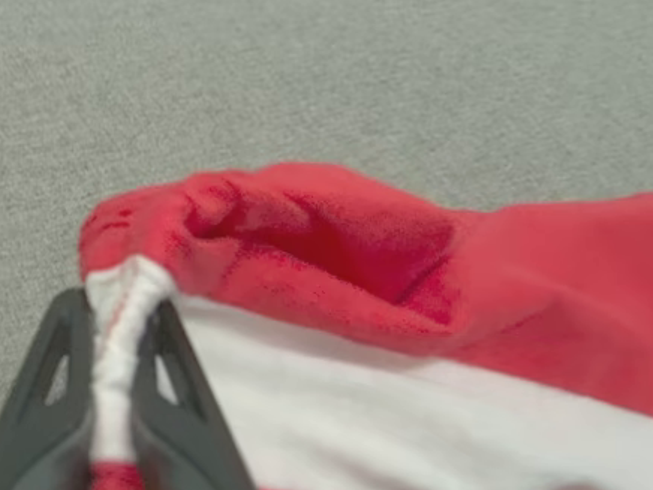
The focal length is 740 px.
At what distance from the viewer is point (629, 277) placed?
0.617ft

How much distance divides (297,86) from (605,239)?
0.424 feet

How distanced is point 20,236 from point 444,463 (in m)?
0.121

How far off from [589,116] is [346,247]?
22.5cm

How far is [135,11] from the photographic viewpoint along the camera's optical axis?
28.6cm

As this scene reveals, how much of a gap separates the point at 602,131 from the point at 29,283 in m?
0.241

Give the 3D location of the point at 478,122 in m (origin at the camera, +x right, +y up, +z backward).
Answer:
(0.053, 0.046, -0.304)

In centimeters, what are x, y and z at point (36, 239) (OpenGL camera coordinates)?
(-7.7, 0.2, -18.8)

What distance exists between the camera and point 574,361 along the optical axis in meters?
0.158

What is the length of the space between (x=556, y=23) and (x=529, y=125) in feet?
0.326

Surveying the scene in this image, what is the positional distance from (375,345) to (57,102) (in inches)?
5.84

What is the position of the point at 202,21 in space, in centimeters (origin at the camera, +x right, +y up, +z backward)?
(-4.8, 8.9, -29.3)

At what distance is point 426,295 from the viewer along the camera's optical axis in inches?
5.73

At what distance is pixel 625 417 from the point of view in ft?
0.524

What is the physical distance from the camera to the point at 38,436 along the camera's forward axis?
73 mm

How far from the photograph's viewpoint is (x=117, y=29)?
272 mm

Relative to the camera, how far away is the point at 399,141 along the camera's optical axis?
0.278m

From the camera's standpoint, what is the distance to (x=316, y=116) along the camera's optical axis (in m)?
0.271
